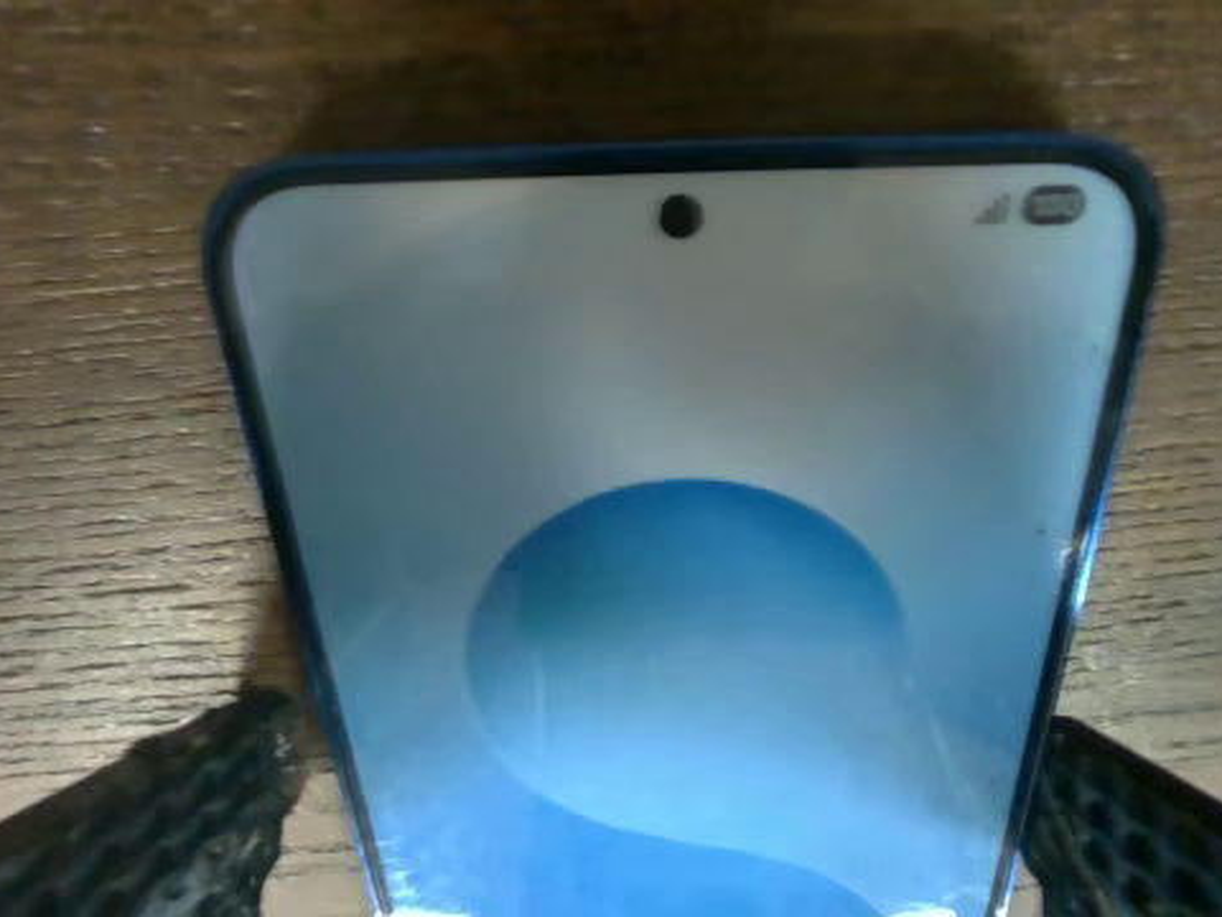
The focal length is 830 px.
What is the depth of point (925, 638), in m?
0.080
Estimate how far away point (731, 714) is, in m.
0.083
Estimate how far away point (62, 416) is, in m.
0.080
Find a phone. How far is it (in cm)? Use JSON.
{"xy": [683, 393], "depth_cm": 6.9}
